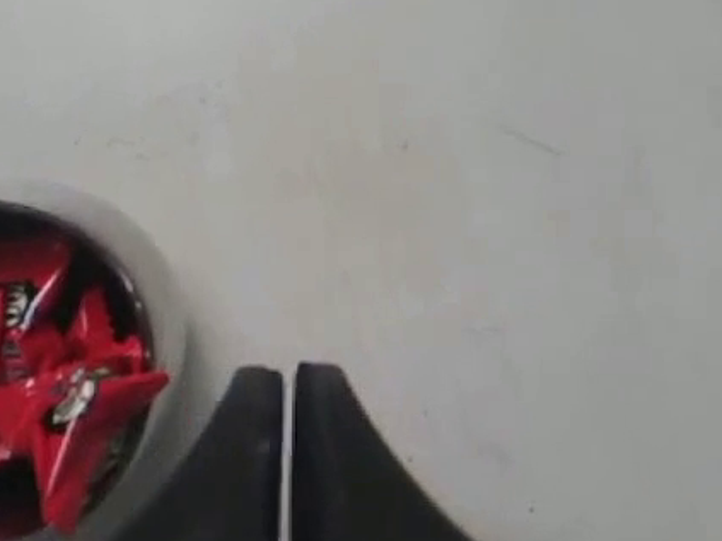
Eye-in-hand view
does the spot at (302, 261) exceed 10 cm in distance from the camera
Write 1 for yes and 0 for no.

1

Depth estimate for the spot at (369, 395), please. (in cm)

Approx. 24.6 cm.

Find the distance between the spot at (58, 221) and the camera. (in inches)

Approx. 6.1 in.

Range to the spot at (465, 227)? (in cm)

Approx. 24.7 cm.

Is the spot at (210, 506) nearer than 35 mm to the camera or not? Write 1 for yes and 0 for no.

0

